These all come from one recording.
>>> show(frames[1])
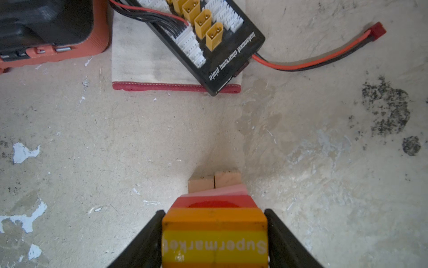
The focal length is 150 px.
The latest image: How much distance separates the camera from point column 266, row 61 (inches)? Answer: Around 5.7 in
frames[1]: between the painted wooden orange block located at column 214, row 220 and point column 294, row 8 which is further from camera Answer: Point column 294, row 8
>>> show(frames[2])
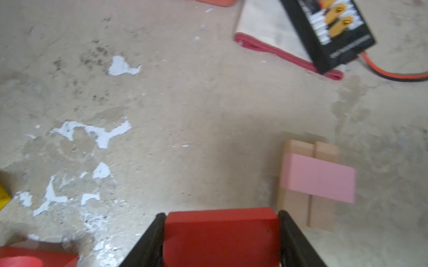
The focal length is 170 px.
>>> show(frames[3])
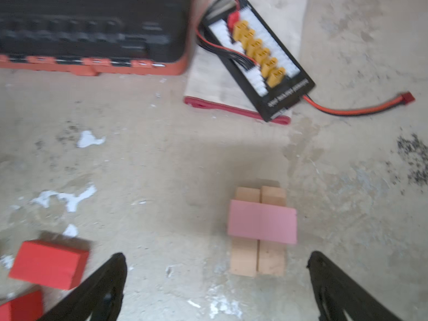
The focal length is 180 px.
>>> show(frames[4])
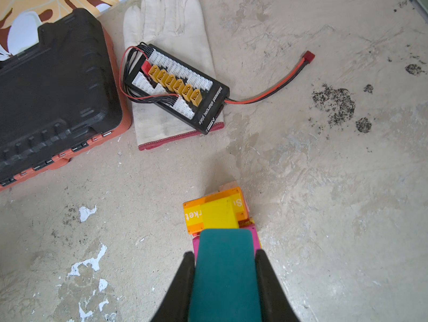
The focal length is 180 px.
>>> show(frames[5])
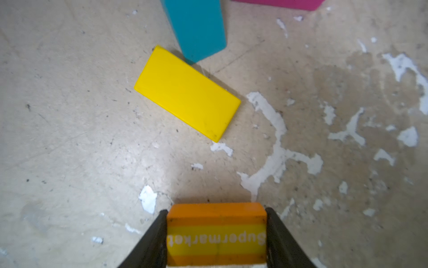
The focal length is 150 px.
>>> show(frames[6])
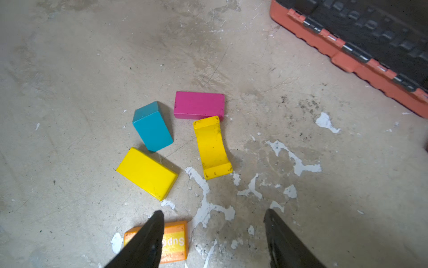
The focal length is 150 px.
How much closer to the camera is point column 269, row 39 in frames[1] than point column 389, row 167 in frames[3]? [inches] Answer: 1.8 in
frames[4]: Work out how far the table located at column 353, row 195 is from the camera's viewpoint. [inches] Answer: Around 8.4 in
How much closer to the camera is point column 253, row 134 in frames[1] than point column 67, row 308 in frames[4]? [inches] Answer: 4.1 in
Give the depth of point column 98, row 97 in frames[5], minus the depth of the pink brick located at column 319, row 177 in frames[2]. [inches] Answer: -1.8 in
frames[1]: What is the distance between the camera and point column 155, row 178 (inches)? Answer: Around 6.2 in
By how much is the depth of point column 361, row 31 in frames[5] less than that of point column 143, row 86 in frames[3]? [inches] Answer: 5.3 in
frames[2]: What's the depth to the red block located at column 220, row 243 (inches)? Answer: Around 3.2 in
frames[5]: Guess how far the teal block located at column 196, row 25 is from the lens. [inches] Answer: Around 3.5 in
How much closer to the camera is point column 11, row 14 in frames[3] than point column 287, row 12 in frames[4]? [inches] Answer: 2.8 in
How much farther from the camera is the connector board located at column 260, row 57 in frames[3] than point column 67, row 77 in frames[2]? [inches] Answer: 1.4 in
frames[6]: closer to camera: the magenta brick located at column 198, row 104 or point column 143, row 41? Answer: The magenta brick located at column 198, row 104
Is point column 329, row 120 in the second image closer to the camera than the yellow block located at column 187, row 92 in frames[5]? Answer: Nope
